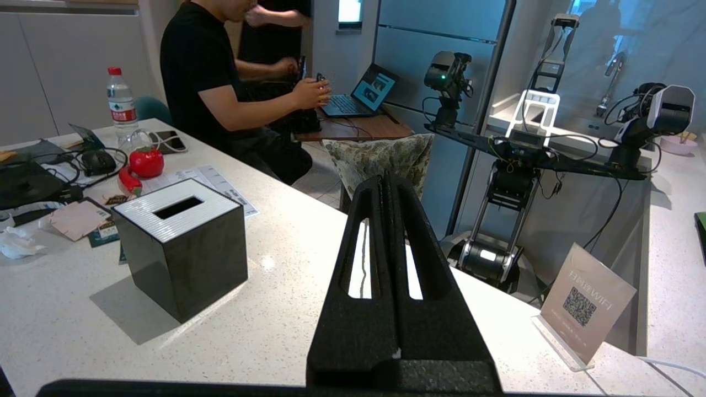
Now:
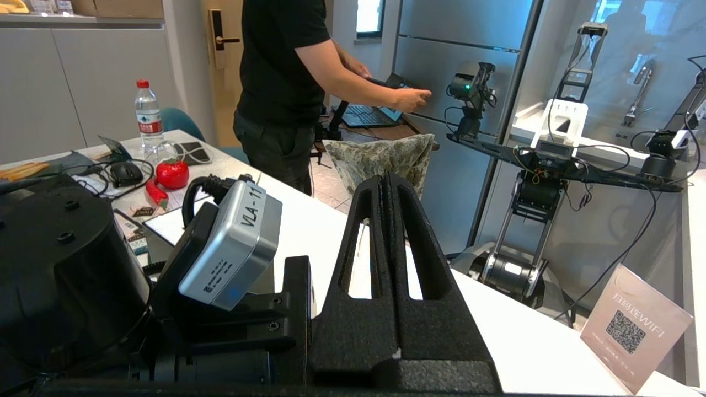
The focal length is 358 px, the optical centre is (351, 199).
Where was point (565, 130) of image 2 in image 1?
[538, 120]
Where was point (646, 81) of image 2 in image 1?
[617, 74]
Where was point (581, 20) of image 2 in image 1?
[556, 12]
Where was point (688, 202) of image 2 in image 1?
[650, 191]
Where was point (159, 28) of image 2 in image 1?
[132, 15]
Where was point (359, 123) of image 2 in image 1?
[338, 113]
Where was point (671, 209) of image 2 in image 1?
[636, 197]
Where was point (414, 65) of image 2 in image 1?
[393, 56]
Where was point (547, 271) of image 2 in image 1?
[523, 258]
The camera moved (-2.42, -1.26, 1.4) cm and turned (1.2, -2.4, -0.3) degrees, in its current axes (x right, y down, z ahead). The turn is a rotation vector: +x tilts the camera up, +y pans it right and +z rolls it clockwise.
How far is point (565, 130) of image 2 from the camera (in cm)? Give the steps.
Same point in image 1: (538, 120)
Lens distortion: small
Without the rotation = (538, 120) rotated by (-1.2, 2.4, 0.3) degrees = (557, 127)
Shift in x = 557 - 565 = -8 px, too small to triangulate
Estimated depth ≈ 135.7 cm
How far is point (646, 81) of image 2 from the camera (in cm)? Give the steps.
Same point in image 1: (617, 74)
Lens distortion: small
Without the rotation = (617, 74) rotated by (-1.2, 2.4, 0.3) degrees = (640, 80)
Shift in x = 640 - 646 = -6 px, too small to triangulate
Estimated depth ≈ 166.4 cm
